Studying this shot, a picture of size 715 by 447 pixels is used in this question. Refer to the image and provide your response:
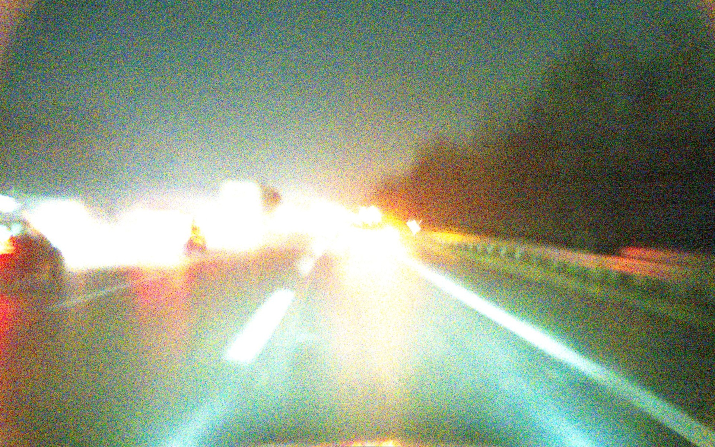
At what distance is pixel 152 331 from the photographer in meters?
8.20

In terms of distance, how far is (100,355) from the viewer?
6812 mm

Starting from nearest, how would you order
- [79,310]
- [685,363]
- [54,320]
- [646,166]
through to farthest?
1. [685,363]
2. [54,320]
3. [79,310]
4. [646,166]

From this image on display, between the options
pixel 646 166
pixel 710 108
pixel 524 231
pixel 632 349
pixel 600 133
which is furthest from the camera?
pixel 524 231

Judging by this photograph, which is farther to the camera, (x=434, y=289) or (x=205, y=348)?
(x=434, y=289)

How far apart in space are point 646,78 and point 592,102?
7.09ft

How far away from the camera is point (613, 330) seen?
8.45 meters

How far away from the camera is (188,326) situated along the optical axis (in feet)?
27.9

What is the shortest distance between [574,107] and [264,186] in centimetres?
2576

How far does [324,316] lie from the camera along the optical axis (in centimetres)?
957

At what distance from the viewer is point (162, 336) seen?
7.77 metres

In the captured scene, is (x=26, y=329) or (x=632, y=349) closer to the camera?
(x=632, y=349)

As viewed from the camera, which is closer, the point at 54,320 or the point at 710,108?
the point at 54,320

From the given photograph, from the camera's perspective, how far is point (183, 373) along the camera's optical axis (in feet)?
19.7

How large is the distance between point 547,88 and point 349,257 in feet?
41.7

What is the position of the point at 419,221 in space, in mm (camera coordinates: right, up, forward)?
(4665, -142, 50317)

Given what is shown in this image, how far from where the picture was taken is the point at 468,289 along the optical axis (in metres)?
13.3

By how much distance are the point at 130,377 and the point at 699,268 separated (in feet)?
30.8

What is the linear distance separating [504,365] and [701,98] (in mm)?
13751

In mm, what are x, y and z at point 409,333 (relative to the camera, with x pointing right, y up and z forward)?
(632, -1471, 8149)

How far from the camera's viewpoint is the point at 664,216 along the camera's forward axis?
1878cm

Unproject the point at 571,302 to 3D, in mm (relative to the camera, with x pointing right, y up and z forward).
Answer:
(3929, -1480, 11333)

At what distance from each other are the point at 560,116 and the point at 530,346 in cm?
2202
